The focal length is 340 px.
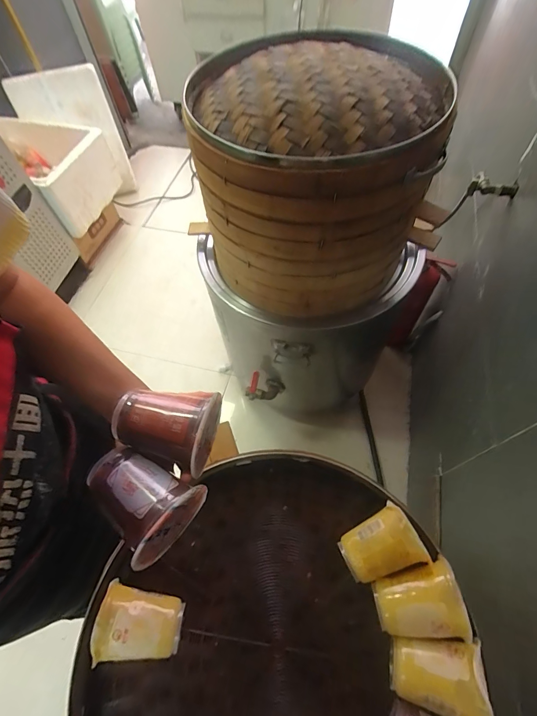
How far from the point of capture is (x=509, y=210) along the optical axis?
87.4 centimetres

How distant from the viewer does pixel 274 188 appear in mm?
575

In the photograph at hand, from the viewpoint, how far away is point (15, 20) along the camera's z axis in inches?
62.36

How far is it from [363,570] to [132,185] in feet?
7.457

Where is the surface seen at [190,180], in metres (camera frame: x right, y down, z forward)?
(-0.500, -1.137, 2.210)

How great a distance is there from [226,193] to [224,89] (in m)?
0.208

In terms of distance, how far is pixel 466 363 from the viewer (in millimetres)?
1048

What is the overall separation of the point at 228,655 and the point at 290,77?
2.888ft

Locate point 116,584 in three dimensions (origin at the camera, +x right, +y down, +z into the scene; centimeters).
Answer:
(-20.0, 29.9, 45.4)

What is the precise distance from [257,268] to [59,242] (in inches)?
52.75

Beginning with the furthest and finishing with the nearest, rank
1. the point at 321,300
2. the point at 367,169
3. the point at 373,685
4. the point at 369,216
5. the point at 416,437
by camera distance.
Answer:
the point at 416,437, the point at 321,300, the point at 369,216, the point at 367,169, the point at 373,685

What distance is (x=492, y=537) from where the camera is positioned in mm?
706

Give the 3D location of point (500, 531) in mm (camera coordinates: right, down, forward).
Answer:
(465, 348, 691)

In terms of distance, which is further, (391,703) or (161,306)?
(161,306)

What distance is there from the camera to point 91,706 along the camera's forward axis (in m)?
0.434

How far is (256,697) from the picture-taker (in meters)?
0.434

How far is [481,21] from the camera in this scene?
3.922ft

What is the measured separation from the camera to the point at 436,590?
1.388 ft

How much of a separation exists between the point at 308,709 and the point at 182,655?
0.562 feet

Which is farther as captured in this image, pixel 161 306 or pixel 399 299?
pixel 161 306

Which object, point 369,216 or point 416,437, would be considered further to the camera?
point 416,437

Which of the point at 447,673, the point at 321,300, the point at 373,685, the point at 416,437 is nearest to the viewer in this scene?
the point at 447,673

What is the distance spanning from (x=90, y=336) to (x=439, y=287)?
3.958 feet
